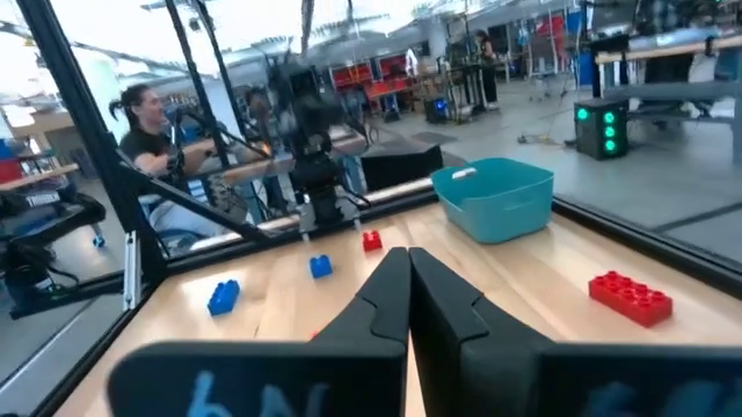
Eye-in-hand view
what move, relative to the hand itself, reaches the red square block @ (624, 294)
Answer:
9.3 inches right, 5.8 inches down and 8.3 inches forward
